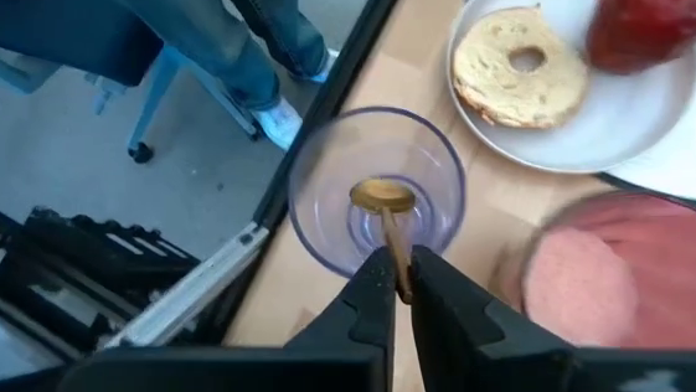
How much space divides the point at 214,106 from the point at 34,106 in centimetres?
62.2

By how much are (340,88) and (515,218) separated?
0.185 meters

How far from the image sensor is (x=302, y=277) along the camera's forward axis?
1.100 ft

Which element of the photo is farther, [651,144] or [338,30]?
[338,30]

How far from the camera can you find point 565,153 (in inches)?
12.24

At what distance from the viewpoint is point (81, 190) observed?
121.1 centimetres

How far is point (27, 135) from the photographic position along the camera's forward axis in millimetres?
1286

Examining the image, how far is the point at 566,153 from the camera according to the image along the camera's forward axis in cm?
31.1

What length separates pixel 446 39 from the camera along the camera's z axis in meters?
0.356

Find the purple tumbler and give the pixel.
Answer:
[325, 215]

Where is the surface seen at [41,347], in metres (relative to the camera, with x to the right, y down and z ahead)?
(-0.255, 0.127, 0.340)

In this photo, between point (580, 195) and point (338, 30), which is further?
point (338, 30)

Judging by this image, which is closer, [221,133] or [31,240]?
[31,240]

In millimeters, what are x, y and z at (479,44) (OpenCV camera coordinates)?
(105, -121, 316)

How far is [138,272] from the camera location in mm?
370

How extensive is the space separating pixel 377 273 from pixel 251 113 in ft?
3.522

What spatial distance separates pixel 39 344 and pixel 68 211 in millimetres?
1034

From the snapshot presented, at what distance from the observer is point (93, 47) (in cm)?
69.7
